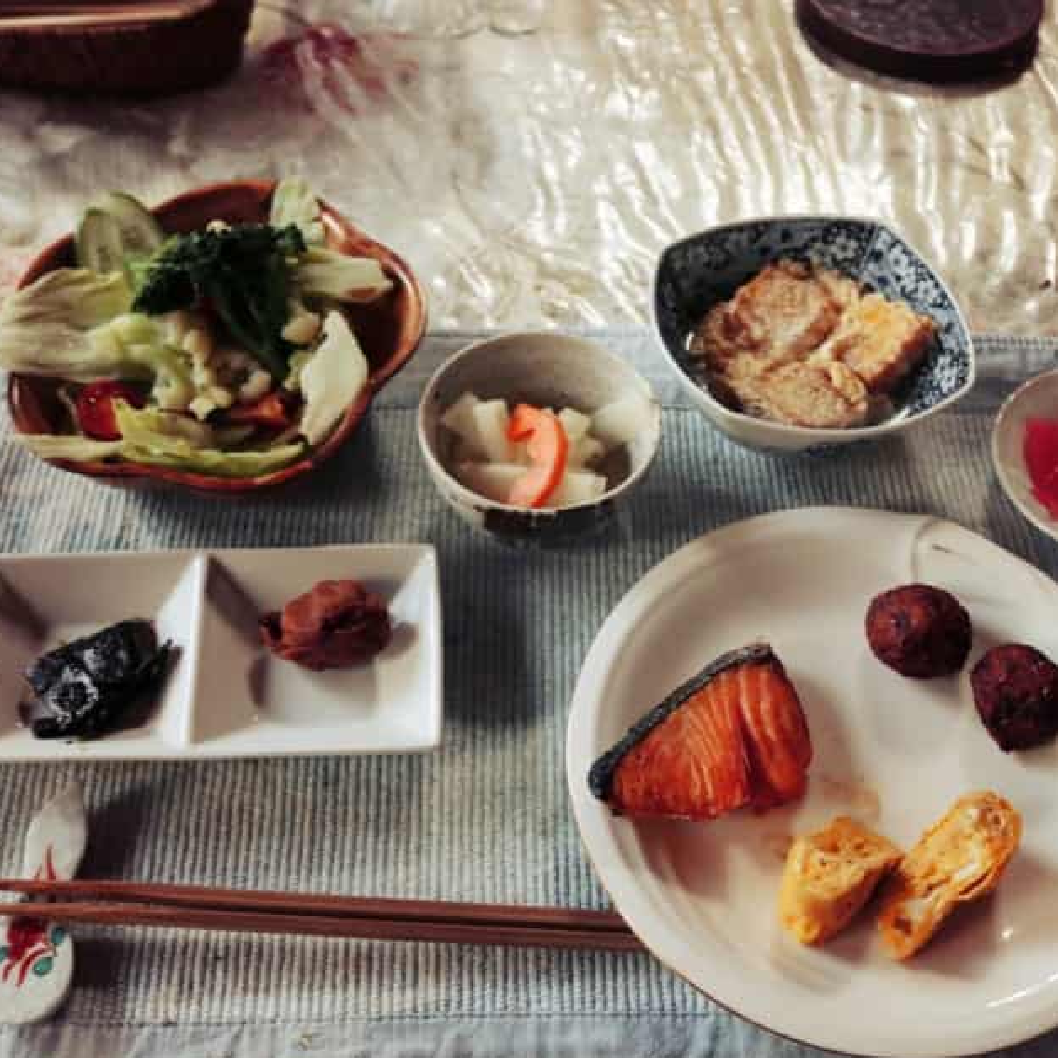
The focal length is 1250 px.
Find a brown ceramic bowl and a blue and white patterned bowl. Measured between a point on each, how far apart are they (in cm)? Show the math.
Brown ceramic bowl: pixel (368, 325), depth ≈ 48.1 cm
Blue and white patterned bowl: pixel (833, 248), depth ≈ 49.6 cm
Difference in the image plane ≈ 18.6 cm
Depth difference = 49.6 − 48.1 = 1.5 cm
Distance = √(difference in the image plane² + depth difference²) = √(18.6² + 1.5²) = 18.7 cm
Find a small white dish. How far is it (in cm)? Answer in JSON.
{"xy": [71, 609], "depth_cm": 43.9}
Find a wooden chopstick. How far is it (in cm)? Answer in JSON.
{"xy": [307, 915], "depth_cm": 38.1}
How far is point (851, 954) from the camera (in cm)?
37.4
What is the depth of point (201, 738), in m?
0.399
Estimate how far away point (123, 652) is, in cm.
41.3
